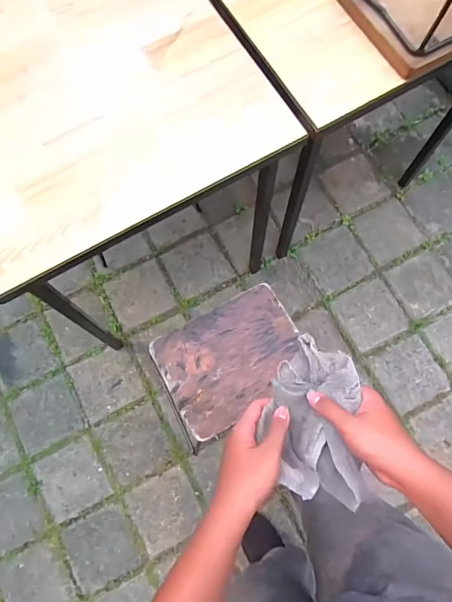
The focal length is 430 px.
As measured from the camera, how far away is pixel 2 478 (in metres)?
1.337

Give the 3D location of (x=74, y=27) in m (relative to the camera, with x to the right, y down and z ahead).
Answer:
(-0.303, -0.546, 0.866)

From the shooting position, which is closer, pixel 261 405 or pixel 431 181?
pixel 261 405

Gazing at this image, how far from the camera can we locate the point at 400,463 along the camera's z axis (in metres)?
0.443

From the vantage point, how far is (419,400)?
138.6 centimetres

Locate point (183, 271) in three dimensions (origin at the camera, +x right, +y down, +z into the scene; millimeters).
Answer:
(-150, -107, 1546)

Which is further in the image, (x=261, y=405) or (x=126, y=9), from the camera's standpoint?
(x=126, y=9)

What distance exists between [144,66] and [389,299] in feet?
3.424

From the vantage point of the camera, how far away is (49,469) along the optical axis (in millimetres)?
1351

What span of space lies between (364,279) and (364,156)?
0.471 meters

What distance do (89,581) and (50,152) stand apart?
1.209 m

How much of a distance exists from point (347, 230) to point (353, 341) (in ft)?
1.304

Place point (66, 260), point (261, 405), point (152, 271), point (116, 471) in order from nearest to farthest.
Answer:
point (261, 405) < point (66, 260) < point (116, 471) < point (152, 271)

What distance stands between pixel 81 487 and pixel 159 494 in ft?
0.796

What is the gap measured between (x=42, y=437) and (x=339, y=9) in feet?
4.533

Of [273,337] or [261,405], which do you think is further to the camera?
[273,337]

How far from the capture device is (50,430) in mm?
1372

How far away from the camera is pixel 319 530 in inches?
31.56

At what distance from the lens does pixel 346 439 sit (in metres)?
0.476

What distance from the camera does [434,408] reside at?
1372mm

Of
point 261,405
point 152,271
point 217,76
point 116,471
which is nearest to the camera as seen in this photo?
point 261,405

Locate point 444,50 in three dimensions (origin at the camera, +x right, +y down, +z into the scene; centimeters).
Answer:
(38.6, -44.3, 76.7)

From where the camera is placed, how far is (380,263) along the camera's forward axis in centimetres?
149.8
